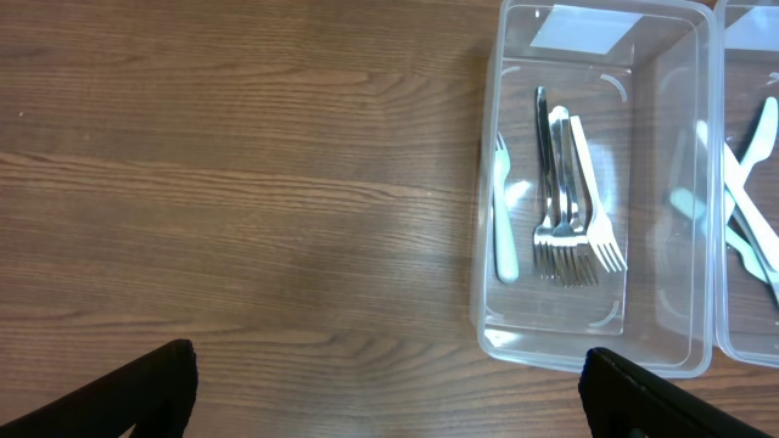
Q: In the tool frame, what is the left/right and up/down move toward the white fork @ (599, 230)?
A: Right: 21.5 centimeters, down: 11.7 centimeters
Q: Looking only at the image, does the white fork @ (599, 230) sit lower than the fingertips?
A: No
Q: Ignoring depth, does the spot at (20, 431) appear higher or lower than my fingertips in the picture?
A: Lower
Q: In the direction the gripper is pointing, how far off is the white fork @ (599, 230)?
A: About 29.1 centimeters
